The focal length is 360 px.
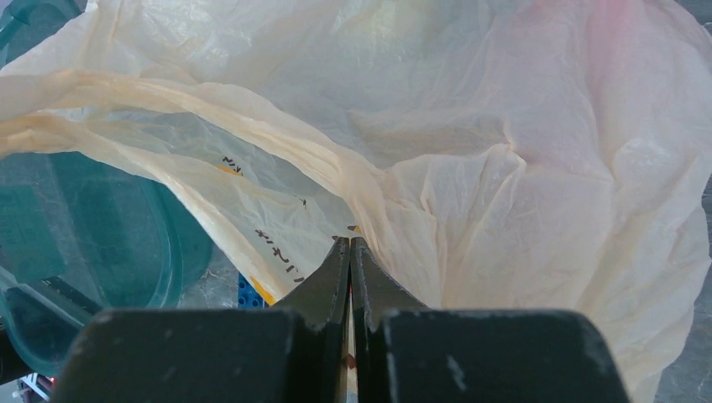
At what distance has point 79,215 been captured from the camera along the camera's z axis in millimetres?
461

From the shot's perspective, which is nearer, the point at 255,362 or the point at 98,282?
the point at 255,362

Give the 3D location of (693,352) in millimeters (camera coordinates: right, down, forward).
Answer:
(233, 103, 247)

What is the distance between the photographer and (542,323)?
0.033 meters

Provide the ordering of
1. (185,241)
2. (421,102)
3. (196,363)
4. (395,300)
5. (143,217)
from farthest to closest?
1. (143,217)
2. (185,241)
3. (421,102)
4. (395,300)
5. (196,363)

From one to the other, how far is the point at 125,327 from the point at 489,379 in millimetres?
33

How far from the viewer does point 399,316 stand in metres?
0.034

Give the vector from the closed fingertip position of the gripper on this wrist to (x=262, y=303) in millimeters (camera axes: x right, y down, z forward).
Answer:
(-89, 81, 204)

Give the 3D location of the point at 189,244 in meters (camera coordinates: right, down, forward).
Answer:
(-0.163, 0.041, 0.358)

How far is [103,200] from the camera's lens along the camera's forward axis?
0.446 meters

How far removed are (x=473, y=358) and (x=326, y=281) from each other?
0.221ft

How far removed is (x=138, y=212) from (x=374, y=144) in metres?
0.305

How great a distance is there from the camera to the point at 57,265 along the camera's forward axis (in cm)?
44.3

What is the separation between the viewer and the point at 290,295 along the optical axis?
0.088m

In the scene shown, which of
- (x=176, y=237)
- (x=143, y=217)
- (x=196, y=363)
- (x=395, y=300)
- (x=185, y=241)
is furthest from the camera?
(x=143, y=217)

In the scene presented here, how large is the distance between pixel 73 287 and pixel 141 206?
15.6 cm

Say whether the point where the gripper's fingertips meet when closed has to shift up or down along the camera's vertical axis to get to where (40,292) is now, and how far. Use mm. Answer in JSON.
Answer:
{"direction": "down", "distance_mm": 90}

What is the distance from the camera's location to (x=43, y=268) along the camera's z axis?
16.98 inches

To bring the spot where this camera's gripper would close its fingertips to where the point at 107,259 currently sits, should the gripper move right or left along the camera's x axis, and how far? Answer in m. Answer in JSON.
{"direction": "left", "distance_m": 0.304}

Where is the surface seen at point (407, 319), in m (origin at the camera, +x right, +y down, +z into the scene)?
(0.005, 0.011, 0.034)

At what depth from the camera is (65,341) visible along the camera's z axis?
17.54 inches

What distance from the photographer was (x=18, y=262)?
0.417 m

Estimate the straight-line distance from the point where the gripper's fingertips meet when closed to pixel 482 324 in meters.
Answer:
0.117

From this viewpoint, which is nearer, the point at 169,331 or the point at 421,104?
the point at 169,331

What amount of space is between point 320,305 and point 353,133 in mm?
239

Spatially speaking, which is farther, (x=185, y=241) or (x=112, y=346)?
(x=185, y=241)

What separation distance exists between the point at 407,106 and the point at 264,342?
0.284m
